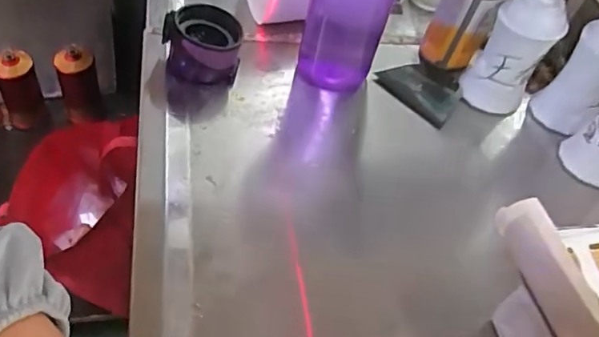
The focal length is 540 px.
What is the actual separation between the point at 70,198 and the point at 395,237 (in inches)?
23.23

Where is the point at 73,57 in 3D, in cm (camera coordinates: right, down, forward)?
(-48.7, -24.0, 111.7)

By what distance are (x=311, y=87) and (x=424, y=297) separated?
1.003 ft

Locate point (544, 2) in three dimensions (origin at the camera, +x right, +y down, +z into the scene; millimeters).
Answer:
(194, -133, 499)

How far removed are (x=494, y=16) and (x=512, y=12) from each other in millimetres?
29

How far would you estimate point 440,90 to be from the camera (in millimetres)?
552

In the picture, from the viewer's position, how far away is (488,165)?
605 mm

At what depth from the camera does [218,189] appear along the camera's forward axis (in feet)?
1.450

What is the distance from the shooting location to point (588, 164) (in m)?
0.516

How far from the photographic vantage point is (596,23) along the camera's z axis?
0.516 metres

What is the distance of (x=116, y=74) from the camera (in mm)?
1602

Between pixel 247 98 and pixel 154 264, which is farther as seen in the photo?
pixel 247 98

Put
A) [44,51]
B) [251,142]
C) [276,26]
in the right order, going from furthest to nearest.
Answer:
[44,51] → [276,26] → [251,142]

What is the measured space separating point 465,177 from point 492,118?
80mm

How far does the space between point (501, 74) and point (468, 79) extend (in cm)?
3.2

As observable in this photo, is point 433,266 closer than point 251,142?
No

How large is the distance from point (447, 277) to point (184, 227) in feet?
1.230

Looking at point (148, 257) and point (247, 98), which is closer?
point (148, 257)

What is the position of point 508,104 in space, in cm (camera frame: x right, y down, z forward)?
(19.1, -5.7, 55.7)

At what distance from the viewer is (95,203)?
87.2 cm

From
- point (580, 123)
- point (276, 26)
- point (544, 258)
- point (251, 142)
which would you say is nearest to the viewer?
point (544, 258)

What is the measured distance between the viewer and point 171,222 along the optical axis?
1.332 ft

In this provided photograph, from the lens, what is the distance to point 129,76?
5.280 feet
